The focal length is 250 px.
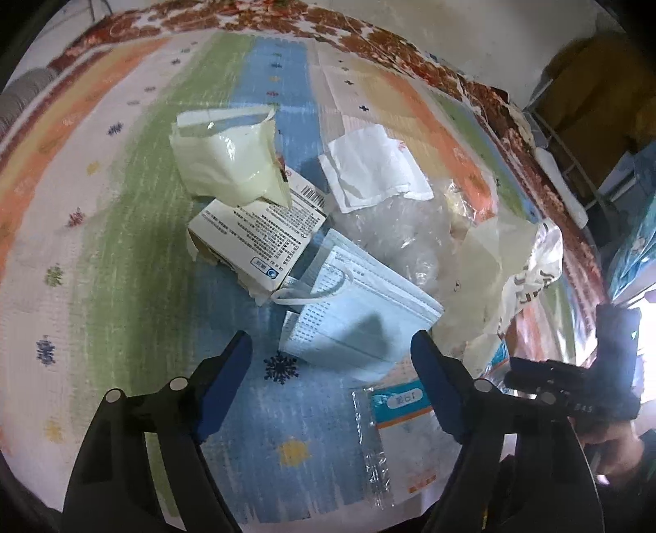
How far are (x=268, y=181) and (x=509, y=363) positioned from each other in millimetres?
287

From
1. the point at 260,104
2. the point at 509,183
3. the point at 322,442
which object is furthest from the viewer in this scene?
the point at 509,183

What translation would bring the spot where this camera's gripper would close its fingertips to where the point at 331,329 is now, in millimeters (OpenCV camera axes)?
(0, -3, 6)

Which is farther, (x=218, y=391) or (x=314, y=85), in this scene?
(x=314, y=85)

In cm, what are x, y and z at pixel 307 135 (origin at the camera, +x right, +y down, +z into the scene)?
(-2.7, -15.3, 25.6)

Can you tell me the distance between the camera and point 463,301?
0.15 m

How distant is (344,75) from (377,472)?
58.3cm

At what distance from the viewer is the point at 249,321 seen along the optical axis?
157 mm

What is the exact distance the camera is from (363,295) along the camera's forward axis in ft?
0.46

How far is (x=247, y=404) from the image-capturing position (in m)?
0.13

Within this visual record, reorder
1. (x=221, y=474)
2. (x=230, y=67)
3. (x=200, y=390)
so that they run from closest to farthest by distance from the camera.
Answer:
(x=200, y=390)
(x=221, y=474)
(x=230, y=67)

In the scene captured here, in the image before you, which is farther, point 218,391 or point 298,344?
point 298,344

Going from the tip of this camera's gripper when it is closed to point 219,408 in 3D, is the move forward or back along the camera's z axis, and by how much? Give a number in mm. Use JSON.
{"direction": "back", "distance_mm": 59}

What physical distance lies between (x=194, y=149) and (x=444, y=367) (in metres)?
0.16

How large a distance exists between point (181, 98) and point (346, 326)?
332 mm

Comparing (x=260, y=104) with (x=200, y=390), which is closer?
(x=200, y=390)

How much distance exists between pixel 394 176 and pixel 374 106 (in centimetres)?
28.5

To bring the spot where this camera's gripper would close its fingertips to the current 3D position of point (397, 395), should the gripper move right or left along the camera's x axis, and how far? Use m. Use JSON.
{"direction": "right", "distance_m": 0.048}

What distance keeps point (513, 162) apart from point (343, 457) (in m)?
0.89

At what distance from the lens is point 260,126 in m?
0.13

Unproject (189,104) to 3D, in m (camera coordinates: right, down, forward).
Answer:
(-0.173, -0.203, 0.220)

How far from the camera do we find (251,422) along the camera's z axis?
0.421 feet

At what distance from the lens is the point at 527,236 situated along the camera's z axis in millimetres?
119

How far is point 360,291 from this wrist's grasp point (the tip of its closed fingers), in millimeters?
30

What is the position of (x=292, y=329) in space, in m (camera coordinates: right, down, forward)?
(-0.021, 0.031, 0.130)

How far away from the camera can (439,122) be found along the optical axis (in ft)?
1.49

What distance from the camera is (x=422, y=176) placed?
0.18m
